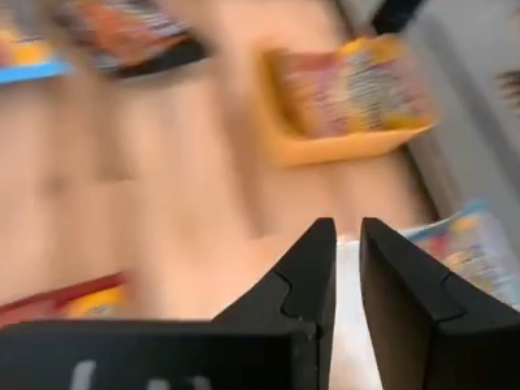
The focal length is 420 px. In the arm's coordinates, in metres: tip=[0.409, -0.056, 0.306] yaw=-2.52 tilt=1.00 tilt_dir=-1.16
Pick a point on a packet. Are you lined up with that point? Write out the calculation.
Packet: pixel (138, 40)
Where the gripper would land if it went straight down: (207, 387)
Offset right in the image ~ -0.126 m
Offset up in the image ~ 0.319 m
Image right, in the arm's axes = (cos(yaw), sin(yaw)) = (cos(-2.52), sin(-2.52)) = (-0.813, -0.582)
Image up, in the arm's axes = (-sin(yaw), cos(yaw)) = (0.582, -0.813)
Move = offset right * image right + offset up * image up = -0.126 * (-0.813, -0.582) + 0.319 * (0.582, -0.813) = (0.288, -0.186) m
New position = tip + move = (0.409, -0.056) + (0.288, -0.186) = (0.697, -0.242) m
Distance to move = sqrt(0.288**2 + (-0.186)**2) = 0.343 m
Lined up (within 0.02 m)? 0.343 >= 0.02, so no
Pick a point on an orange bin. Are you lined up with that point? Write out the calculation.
Orange bin: pixel (297, 150)
Where the gripper would land if it went straight down: (207, 387)
Offset right in the image ~ 0.058 m
Offset up in the image ~ 0.220 m
Image right, in the arm's axes = (cos(yaw), sin(yaw)) = (cos(-2.52), sin(-2.52)) = (-0.813, -0.582)
Image up, in the arm's axes = (-sin(yaw), cos(yaw)) = (0.582, -0.813)
Move = offset right * image right + offset up * image up = 0.058 * (-0.813, -0.582) + 0.220 * (0.582, -0.813) = (0.081, -0.213) m
New position = tip + move = (0.409, -0.056) + (0.081, -0.213) = (0.490, -0.269) m
Distance to move = sqrt(0.081**2 + (-0.213)**2) = 0.228 m
Lined up (within 0.02 m)? 0.228 >= 0.02, so no
